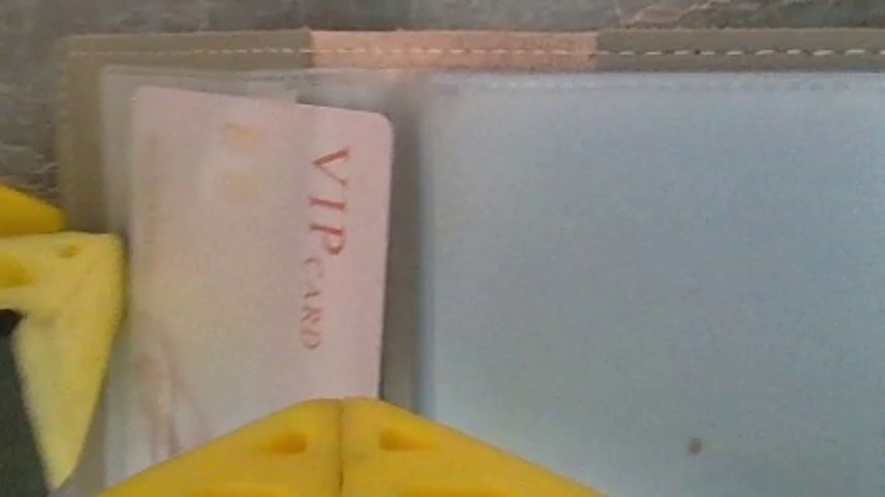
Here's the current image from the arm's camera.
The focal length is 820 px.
Would the hand remain short of the pale credit card at (261, 241) following a 3 centimetres forward move along its axis? True or false? true
what in-plane offset gets the end effector aligned with the pale credit card at (261, 241) in the wrist cam view
Report lengths in cm. Approximately 1.3 centimetres to the left and 0.0 centimetres up.
